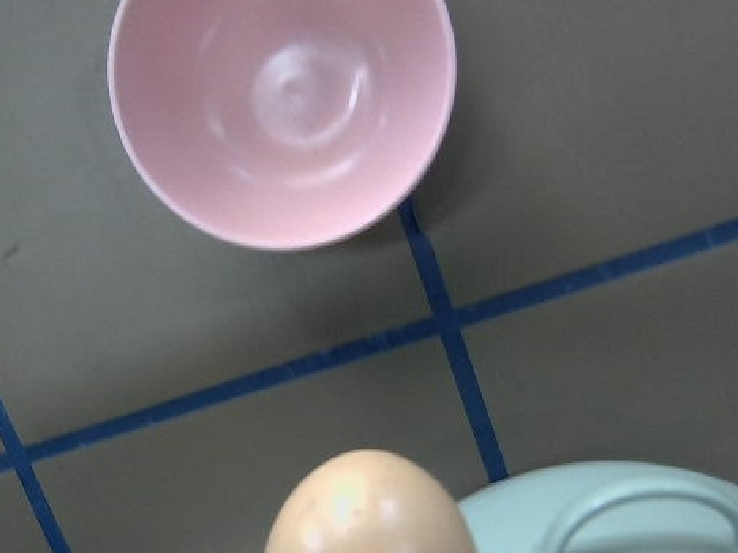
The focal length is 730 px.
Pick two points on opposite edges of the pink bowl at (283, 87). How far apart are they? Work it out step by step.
Physical size ≈ 13.3 cm
Edges: (112, 105), (451, 105)
Apparent size = 451 - 112 = 339 px
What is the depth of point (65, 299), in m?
0.370
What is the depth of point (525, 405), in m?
0.353
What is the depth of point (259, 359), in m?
0.364
